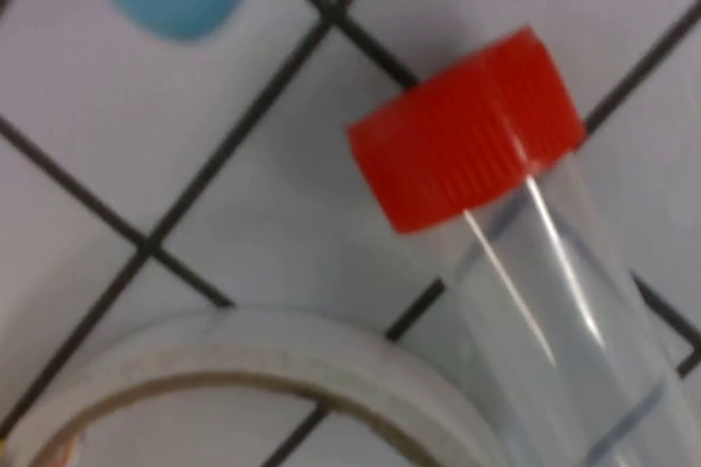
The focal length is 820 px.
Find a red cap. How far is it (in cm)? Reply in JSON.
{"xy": [469, 129], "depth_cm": 9.7}
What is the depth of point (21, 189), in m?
0.132
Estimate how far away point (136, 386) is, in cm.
12.2
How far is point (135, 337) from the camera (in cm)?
13.3
